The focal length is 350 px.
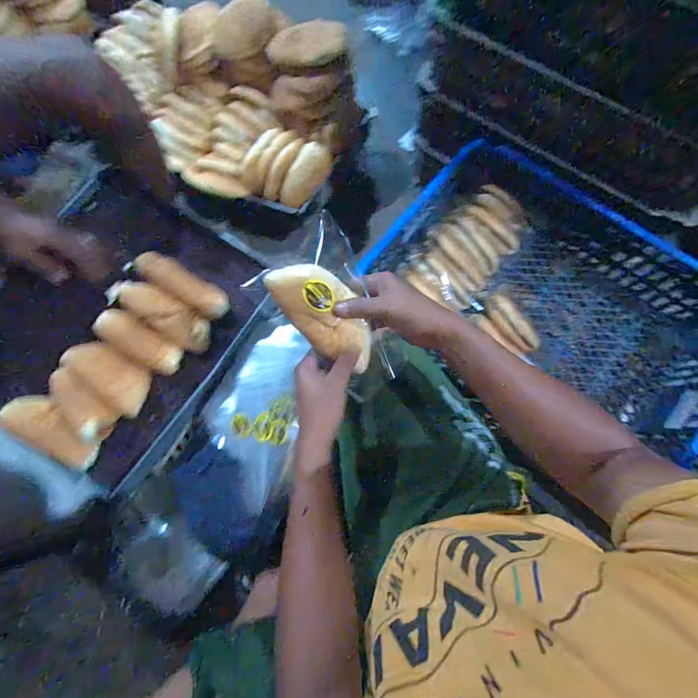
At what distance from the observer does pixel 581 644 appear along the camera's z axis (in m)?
0.191

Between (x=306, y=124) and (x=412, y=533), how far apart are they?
0.938 metres

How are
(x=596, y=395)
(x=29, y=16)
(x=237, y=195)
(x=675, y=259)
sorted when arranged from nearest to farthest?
(x=675, y=259), (x=596, y=395), (x=237, y=195), (x=29, y=16)

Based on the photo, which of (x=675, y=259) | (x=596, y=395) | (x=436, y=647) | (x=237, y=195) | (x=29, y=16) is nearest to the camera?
(x=436, y=647)

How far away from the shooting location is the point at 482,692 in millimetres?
210

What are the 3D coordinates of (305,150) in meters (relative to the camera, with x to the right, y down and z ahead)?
(-0.098, -0.450, 0.795)

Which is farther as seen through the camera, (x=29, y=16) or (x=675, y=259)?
(x=29, y=16)

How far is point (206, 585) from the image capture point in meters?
0.577

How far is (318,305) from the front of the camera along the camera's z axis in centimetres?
38.9

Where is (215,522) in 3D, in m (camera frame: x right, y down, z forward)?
(-0.231, 0.300, 0.608)

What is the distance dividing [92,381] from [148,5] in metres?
1.236

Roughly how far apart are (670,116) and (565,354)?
0.439 metres

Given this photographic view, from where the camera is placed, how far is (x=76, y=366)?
1.802 ft

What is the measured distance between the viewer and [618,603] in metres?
0.196

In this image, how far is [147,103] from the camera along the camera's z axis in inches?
34.01

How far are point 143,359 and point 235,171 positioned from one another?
0.502m

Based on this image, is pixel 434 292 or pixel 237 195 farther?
pixel 237 195

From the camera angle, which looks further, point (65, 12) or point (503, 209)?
point (65, 12)

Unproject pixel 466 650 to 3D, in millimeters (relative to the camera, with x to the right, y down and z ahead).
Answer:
(82, 211, 245)

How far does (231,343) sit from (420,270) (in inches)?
15.56

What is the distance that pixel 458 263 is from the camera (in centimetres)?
72.8

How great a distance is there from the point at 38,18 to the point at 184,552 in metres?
1.567

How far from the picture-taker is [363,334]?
40.7 cm
